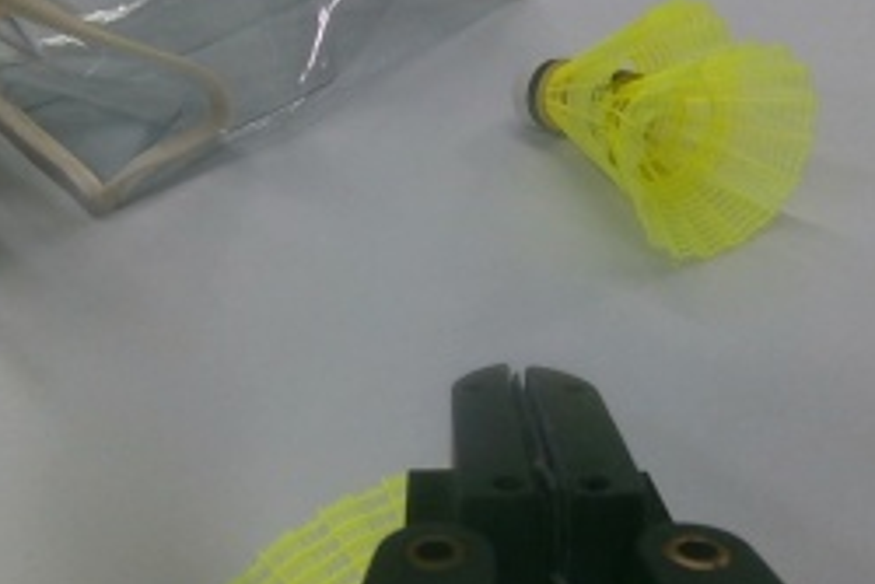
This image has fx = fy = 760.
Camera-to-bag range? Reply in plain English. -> Maybe 38 centimeters.
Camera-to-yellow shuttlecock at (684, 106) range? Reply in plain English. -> Maybe 25 centimeters.
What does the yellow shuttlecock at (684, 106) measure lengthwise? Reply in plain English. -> It's about 8 centimeters long.
